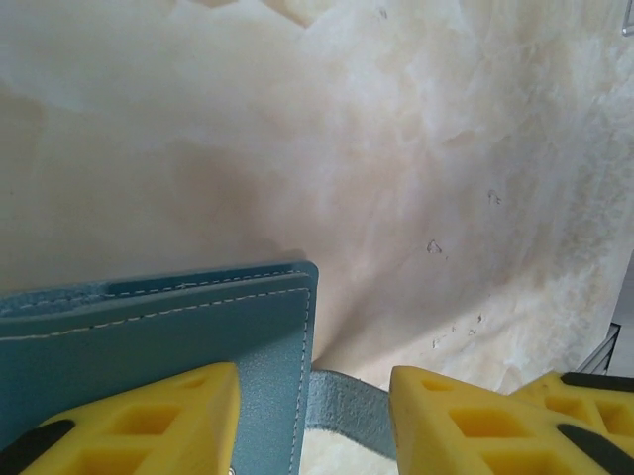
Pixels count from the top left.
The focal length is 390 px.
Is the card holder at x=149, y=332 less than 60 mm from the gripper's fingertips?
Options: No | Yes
Yes
